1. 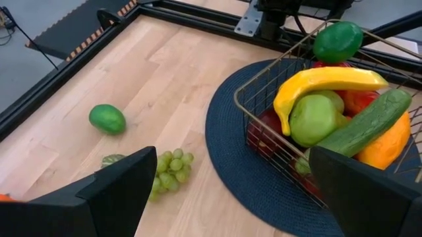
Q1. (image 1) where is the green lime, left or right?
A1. left

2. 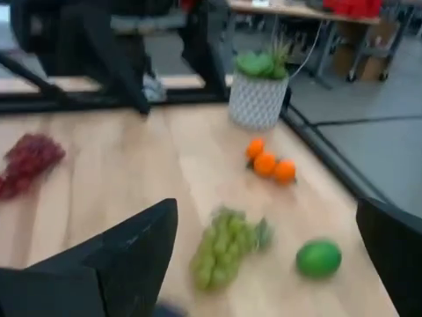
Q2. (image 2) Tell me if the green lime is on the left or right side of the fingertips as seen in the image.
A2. right

